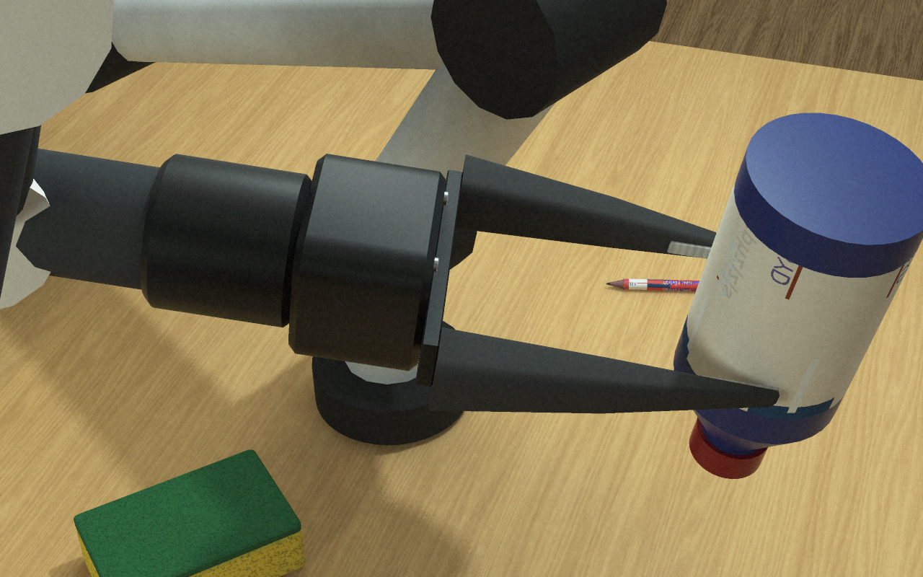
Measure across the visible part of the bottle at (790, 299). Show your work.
Physical size: about 6.2 cm
Endpoints: (704, 268), (876, 330)
Size in the image = sqrt((876 - 704)^2 + (330 - 268)^2) = 183 px
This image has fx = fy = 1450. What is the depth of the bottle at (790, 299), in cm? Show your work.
Distance from the camera = focal length * physical size / size in the image = 1450 * 6.2 / 183 = 49.1 cm
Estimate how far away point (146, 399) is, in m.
0.917
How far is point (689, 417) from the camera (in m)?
0.895
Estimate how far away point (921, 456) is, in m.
0.863
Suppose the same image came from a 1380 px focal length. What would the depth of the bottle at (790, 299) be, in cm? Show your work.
Distance from the camera = focal length * physical size / size in the image = 1380 * 6.2 / 183 = 46.8 cm
